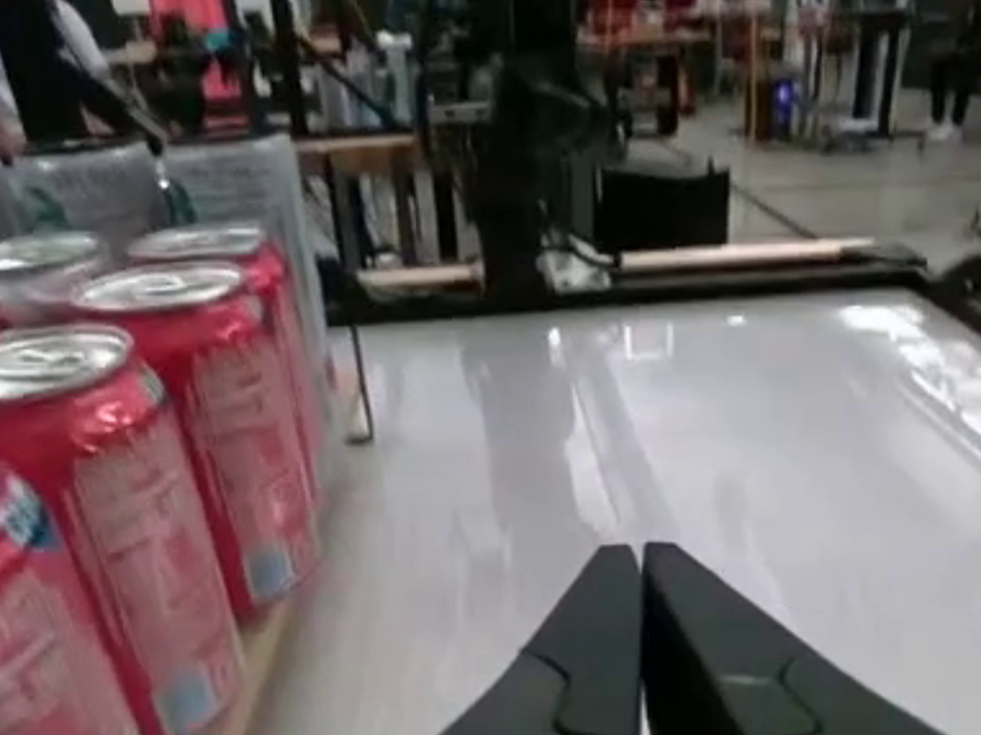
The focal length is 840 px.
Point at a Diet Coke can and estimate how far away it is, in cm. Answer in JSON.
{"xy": [188, 309], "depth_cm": 26.1}
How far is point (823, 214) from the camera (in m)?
4.256
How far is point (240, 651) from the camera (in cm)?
27.0
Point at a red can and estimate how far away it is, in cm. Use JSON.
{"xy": [52, 391], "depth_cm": 19.9}
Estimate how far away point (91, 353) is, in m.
0.218
